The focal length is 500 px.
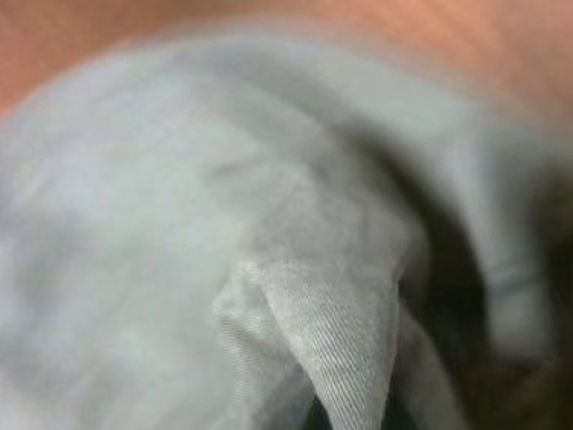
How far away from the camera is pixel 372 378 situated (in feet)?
0.263

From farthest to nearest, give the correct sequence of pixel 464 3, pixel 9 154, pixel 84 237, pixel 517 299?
pixel 464 3 > pixel 9 154 > pixel 84 237 > pixel 517 299

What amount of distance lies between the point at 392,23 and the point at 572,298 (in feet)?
0.468

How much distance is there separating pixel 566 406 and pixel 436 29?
0.549 feet

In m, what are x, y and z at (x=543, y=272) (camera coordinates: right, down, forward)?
(0.091, 0.020, 0.164)

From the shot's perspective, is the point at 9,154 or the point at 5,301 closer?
the point at 5,301

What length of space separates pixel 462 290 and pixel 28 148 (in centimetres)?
17.1

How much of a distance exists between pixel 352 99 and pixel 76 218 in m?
0.115

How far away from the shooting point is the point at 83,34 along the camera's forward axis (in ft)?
0.745

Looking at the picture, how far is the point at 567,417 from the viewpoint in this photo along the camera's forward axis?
14.7cm

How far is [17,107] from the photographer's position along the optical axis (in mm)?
217

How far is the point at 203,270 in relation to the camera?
17.1 cm

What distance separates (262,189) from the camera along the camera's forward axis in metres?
0.179

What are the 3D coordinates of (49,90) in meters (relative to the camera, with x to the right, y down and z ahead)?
(-0.095, -0.050, 0.218)

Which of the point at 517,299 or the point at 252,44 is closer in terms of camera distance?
the point at 517,299

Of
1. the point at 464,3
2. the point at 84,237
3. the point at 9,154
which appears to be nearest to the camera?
the point at 84,237

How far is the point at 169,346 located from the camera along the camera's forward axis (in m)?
0.163

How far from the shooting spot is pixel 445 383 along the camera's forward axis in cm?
15.2

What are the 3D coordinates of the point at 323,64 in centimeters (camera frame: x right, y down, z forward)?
(1.7, -6.5, 21.7)

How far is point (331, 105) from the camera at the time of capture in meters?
0.207

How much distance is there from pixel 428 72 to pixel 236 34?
8.6cm

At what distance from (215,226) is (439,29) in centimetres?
13.9

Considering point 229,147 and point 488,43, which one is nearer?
point 229,147
